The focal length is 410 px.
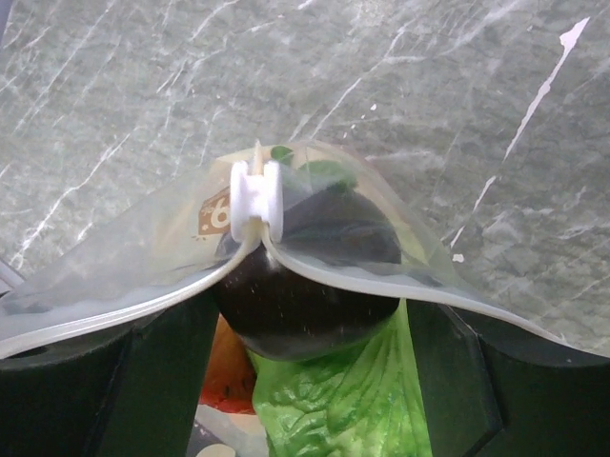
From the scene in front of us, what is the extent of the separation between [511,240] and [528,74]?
113mm

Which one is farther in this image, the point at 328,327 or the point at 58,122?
the point at 58,122

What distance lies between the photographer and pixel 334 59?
1.044ft

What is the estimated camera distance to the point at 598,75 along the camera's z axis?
0.827 ft

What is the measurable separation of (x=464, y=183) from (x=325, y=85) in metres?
0.13

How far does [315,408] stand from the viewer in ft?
0.53

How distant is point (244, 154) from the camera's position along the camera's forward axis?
35.2 centimetres

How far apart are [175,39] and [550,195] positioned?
1.090 feet

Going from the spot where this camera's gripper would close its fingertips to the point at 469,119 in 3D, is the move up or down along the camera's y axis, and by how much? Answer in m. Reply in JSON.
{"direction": "up", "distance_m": 0.095}

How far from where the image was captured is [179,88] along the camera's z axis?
0.37 metres

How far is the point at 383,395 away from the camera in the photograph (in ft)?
0.52

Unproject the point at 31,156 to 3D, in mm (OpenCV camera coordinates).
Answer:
(-288, -76, 452)

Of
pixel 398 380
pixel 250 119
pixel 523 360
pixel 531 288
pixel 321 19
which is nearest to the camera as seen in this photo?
pixel 523 360

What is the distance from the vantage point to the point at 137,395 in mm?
88

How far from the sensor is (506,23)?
270 millimetres

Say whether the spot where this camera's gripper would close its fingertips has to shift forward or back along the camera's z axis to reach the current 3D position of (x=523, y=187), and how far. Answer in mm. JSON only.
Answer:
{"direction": "forward", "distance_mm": 124}

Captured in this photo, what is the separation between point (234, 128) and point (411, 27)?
0.16 meters

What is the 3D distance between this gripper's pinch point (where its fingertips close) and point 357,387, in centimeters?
4.8

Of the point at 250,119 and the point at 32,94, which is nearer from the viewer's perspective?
the point at 250,119

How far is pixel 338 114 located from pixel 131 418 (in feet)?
0.90

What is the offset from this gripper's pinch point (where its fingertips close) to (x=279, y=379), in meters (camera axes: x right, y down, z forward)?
(-0.014, 0.042, 0.017)

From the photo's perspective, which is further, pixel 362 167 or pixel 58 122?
pixel 58 122

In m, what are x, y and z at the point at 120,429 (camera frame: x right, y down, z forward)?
(-0.035, 0.039, 0.081)

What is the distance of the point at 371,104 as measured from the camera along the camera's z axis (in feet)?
1.01

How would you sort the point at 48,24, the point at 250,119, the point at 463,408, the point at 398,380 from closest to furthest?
1. the point at 463,408
2. the point at 398,380
3. the point at 250,119
4. the point at 48,24

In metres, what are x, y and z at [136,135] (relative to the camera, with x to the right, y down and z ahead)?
(-0.157, -0.087, 0.396)

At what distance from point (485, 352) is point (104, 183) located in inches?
16.36
